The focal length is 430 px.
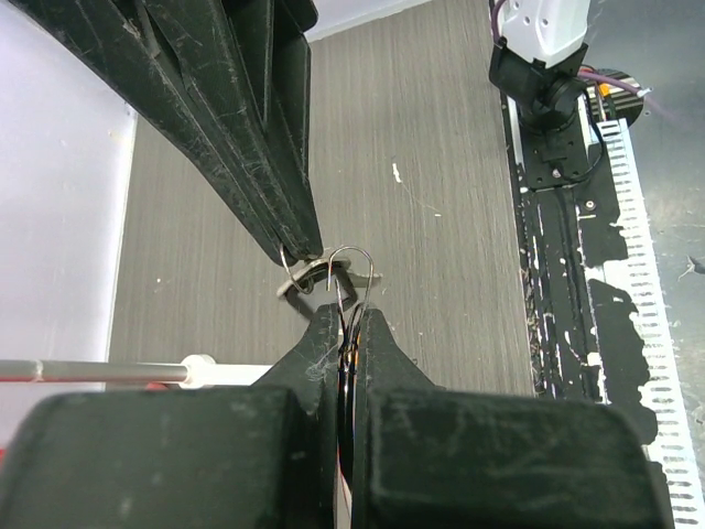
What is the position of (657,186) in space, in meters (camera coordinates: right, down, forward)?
(0.342, -0.089, 0.480)

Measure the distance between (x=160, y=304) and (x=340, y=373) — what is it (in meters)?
0.73

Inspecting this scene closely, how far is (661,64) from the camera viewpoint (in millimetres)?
509

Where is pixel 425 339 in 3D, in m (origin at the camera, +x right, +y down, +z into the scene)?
(0.092, 0.093, 0.548)

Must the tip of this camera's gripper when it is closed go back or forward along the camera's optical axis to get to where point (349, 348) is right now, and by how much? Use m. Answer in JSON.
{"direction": "back", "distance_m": 0.046}

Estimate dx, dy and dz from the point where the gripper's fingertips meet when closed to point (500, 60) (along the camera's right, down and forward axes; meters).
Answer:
(0.157, -0.232, 0.298)

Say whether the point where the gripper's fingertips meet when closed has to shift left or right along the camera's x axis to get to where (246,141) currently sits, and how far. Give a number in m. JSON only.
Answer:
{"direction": "left", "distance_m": 0.025}

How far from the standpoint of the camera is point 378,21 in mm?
695

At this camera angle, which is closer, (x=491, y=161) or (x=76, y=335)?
(x=491, y=161)

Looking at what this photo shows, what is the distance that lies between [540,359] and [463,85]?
386mm

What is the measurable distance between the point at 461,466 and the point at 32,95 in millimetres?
935

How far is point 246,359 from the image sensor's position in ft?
2.13

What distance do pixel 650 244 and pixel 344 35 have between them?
55.4 cm

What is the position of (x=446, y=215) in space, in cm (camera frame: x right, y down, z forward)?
(12.4, -6.7, 57.4)

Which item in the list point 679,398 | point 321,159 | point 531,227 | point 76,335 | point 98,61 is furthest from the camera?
point 76,335

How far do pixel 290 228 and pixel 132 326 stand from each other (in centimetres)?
74.9

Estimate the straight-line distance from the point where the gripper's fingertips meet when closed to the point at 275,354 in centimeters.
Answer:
50.6

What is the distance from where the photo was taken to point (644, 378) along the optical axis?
44.5cm

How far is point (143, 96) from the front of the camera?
0.334 feet

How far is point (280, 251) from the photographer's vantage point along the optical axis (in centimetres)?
12.3

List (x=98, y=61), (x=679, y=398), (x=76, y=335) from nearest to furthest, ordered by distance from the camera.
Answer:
(x=98, y=61)
(x=679, y=398)
(x=76, y=335)

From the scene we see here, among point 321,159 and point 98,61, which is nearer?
point 98,61

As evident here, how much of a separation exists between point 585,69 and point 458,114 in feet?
0.53

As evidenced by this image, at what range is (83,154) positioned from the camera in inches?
31.35

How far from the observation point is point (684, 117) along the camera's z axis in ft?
1.59

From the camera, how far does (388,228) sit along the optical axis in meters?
0.60

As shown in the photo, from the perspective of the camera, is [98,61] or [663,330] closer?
[98,61]
